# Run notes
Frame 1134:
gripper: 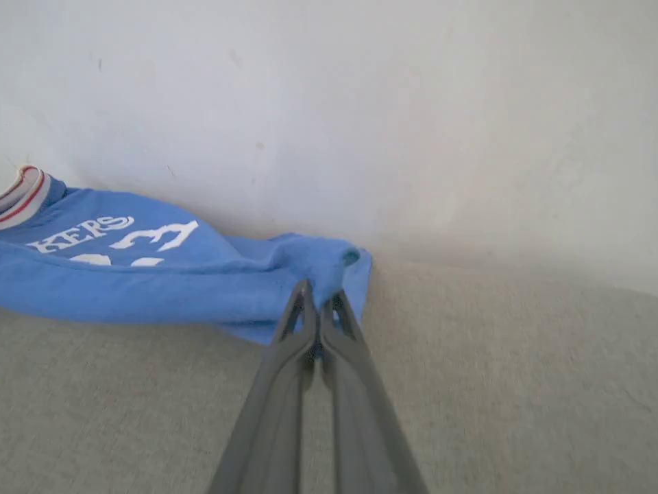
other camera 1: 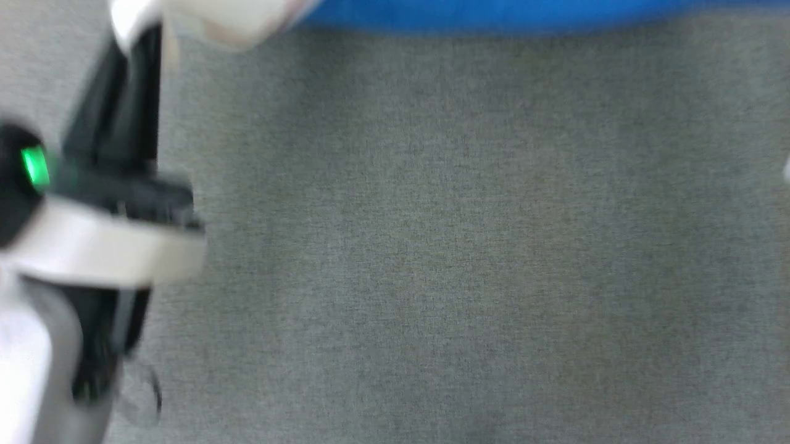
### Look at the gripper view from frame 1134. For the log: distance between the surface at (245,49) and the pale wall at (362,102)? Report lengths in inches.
roughly 4.3 inches

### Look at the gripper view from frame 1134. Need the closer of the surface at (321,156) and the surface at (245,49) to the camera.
the surface at (245,49)

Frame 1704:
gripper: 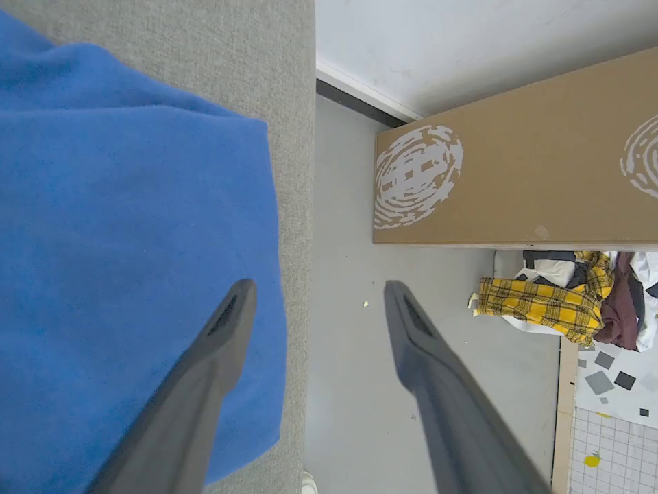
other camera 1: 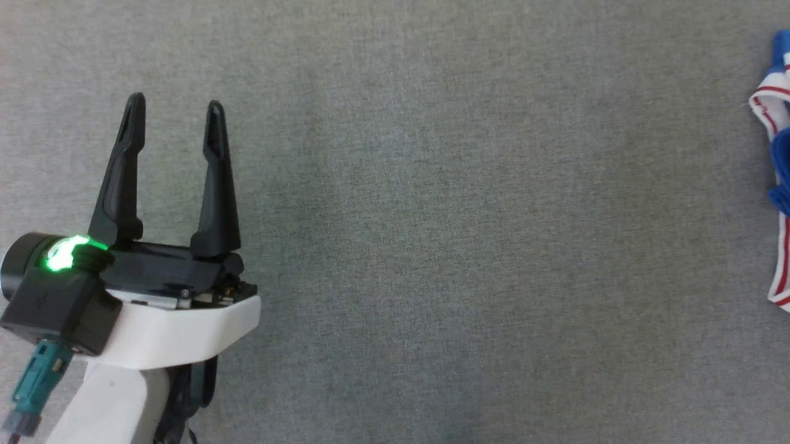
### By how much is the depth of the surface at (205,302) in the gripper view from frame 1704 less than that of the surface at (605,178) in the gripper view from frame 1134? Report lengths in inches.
6.1 inches

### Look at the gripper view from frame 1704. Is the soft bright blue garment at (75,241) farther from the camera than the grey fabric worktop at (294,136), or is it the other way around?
the grey fabric worktop

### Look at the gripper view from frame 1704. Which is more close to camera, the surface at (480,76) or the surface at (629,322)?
the surface at (480,76)

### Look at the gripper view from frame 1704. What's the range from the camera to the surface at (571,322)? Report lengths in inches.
roughly 42.3 inches

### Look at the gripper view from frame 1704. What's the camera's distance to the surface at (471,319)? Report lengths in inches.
roughly 40.2 inches

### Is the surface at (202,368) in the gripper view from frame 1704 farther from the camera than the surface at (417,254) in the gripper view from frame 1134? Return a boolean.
false

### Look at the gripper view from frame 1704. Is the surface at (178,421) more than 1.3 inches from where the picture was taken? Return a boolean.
true

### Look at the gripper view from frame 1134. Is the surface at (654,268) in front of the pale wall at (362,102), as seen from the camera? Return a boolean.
false

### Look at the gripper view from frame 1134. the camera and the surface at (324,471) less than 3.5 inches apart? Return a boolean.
false

